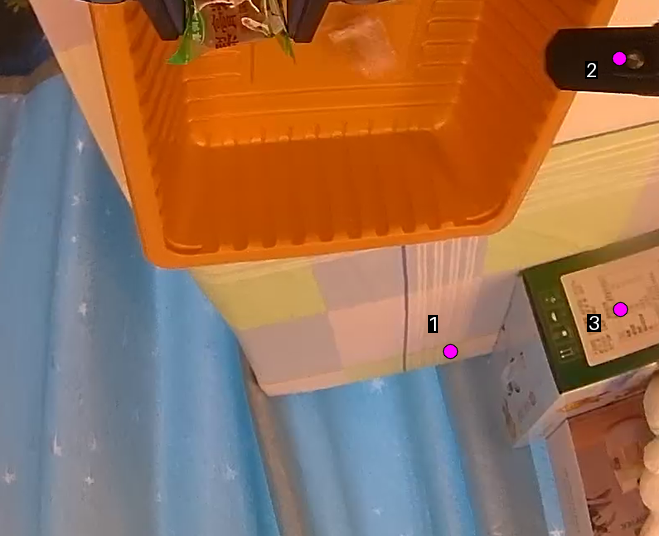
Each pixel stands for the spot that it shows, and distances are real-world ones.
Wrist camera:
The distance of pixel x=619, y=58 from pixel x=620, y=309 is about 46.6cm.
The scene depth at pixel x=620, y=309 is 54.7cm.
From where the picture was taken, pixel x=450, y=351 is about 74.2cm away.
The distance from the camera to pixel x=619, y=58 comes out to 13.9cm.
